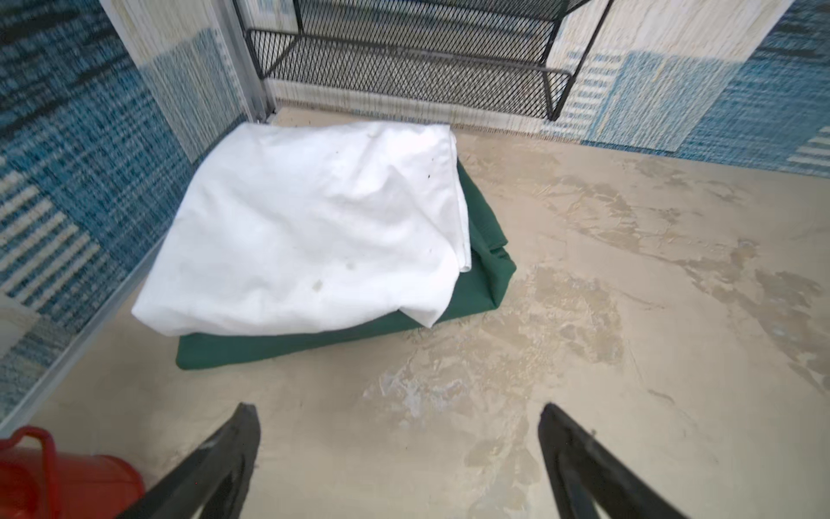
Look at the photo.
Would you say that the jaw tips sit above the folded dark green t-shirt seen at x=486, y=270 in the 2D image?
Nope.

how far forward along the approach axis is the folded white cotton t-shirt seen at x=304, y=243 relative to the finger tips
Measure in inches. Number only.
5.3

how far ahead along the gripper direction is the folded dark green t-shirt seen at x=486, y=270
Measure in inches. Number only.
6.1

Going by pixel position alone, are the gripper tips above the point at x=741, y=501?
Yep.

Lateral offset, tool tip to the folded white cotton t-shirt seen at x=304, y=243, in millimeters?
68 left

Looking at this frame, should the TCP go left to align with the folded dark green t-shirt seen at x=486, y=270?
Nope.

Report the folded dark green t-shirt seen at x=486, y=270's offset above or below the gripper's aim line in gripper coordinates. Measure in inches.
1.5 down

